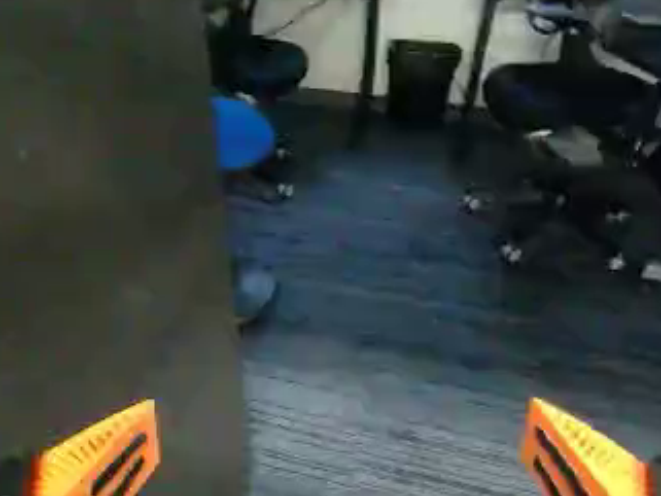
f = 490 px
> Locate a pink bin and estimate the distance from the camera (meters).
There isn't a pink bin in this view.
> More than 0.2 metres wide: is that true of the bin? (yes/no)
Yes.
